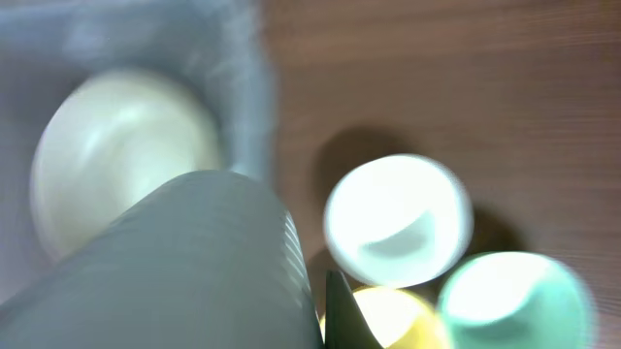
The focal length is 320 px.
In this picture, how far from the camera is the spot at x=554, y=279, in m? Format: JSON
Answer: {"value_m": 0.292}
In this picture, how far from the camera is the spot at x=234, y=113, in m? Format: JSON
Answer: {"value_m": 0.363}
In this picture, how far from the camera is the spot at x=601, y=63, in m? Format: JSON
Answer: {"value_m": 0.303}
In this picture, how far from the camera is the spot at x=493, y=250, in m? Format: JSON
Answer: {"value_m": 0.319}
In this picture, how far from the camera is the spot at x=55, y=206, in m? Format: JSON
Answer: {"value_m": 0.324}
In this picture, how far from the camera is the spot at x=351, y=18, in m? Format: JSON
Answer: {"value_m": 0.342}
